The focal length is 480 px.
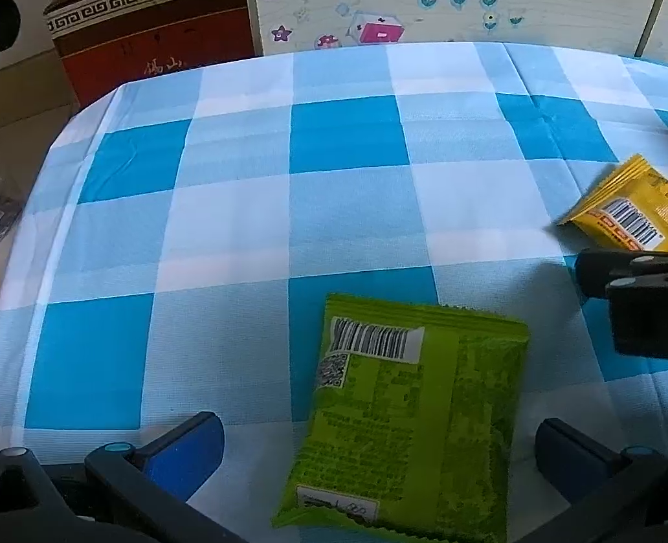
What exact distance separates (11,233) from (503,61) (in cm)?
67.4

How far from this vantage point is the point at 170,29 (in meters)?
0.41

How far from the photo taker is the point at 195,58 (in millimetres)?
443

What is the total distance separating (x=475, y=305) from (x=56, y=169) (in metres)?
0.23

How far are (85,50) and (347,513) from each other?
477 mm

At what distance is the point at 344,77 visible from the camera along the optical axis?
9.98 inches

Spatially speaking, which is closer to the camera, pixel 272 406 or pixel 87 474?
pixel 87 474

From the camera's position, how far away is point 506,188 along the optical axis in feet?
0.66

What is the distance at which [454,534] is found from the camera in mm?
119

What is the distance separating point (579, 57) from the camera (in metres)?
0.27

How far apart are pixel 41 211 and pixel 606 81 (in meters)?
0.34

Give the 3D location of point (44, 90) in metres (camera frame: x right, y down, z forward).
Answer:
(-0.536, -0.338, 0.727)

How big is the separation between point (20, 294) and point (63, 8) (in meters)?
0.33

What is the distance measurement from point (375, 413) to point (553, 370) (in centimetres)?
6.5

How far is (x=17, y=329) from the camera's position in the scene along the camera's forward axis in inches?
7.06

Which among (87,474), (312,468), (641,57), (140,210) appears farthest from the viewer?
(641,57)

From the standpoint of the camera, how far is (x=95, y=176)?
22.7 centimetres

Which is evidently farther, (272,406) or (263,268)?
(263,268)

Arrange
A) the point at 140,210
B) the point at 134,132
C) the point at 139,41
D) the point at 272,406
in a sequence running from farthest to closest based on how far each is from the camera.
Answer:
the point at 139,41
the point at 134,132
the point at 140,210
the point at 272,406

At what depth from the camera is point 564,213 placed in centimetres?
19.1

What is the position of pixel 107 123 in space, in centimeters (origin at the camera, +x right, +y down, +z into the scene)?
(-13.4, -8.8, 25.2)

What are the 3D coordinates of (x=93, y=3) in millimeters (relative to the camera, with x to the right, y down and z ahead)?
(-234, -257, 366)

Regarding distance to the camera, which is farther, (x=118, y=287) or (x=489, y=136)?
(x=489, y=136)
